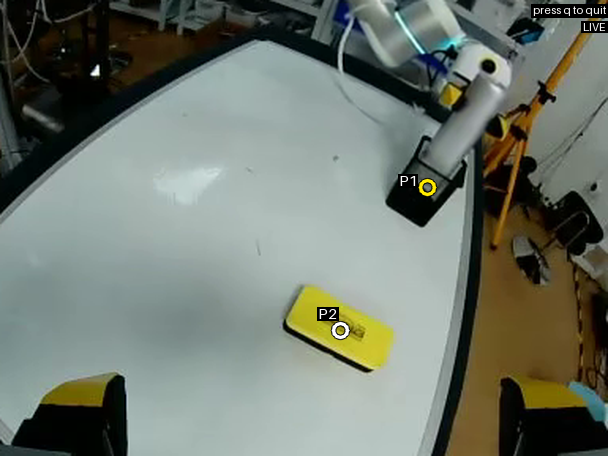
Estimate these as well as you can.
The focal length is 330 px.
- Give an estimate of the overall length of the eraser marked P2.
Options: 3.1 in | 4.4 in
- 4.4 in
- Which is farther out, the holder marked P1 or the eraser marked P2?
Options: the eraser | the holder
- the holder
